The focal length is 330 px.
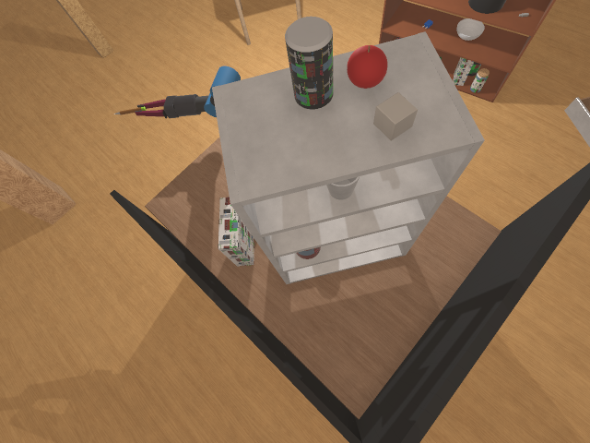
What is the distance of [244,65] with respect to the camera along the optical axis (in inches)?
90.08

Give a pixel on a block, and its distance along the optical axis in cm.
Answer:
[395, 115], 48.2 cm

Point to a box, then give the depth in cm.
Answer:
(234, 235), 94.3 cm

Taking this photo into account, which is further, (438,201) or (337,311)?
(337,311)

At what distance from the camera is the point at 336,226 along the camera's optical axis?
79.3 cm

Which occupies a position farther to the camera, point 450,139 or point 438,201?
point 438,201

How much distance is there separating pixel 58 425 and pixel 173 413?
1.843 ft

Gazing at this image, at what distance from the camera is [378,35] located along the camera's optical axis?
2.247 metres

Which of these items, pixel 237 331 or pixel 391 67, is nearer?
pixel 391 67

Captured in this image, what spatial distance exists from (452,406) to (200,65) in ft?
8.152

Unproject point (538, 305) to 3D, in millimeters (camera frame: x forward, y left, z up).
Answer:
(1515, -1112, -385)

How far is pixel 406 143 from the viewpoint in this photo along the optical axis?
1.676ft

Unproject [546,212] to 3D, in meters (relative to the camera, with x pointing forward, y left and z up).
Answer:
(0.719, -0.544, 0.019)

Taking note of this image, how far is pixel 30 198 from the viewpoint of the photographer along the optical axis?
70.16 inches

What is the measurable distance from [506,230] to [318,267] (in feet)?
1.876

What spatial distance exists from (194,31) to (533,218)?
100.65 inches

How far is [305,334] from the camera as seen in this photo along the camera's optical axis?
1009 mm

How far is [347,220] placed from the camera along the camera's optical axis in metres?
0.795

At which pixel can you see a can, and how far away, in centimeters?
(311, 61), 46.0 centimeters

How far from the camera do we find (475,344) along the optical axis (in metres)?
0.537
